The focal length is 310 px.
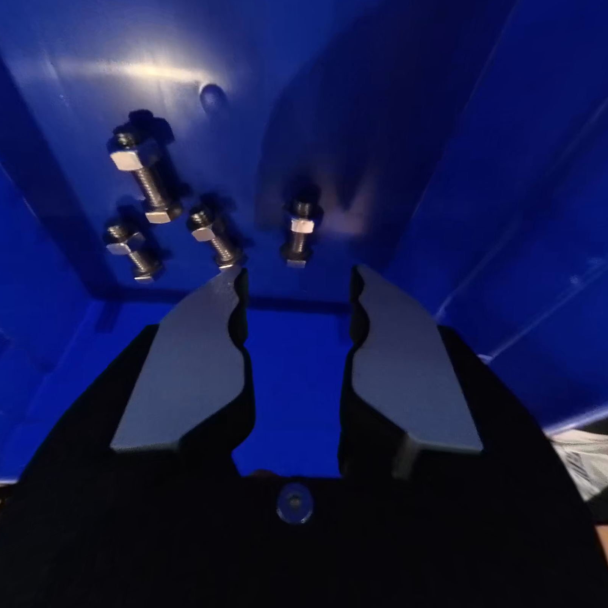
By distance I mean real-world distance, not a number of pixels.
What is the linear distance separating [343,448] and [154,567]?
0.433ft

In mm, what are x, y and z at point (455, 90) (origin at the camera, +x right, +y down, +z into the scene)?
(54, -76, 106)

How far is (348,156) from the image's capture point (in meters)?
0.125

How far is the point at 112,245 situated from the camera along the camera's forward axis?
0.139 m

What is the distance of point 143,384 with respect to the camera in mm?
74

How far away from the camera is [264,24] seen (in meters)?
0.091

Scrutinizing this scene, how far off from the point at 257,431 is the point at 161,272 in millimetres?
102

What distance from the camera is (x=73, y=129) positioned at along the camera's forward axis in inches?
4.46

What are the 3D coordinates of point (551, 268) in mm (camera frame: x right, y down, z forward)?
(66, -10, 82)

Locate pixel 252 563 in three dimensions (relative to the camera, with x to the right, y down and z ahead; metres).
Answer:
(-0.007, 0.036, 0.045)

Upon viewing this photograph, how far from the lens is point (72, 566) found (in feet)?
0.144

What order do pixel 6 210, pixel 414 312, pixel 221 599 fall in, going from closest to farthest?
pixel 221 599 < pixel 414 312 < pixel 6 210

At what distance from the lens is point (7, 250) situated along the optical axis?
0.133 m

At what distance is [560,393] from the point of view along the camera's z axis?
80 millimetres

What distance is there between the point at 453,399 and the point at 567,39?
9.3 centimetres

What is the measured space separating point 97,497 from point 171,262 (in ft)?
0.452

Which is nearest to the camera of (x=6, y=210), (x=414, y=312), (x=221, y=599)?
(x=221, y=599)

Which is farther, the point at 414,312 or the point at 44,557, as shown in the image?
the point at 414,312

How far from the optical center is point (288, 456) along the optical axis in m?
0.168

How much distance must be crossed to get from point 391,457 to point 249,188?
11.8 centimetres

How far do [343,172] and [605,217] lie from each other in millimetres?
89

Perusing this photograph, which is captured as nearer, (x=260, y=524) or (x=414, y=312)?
(x=260, y=524)

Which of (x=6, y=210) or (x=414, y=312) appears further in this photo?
(x=6, y=210)
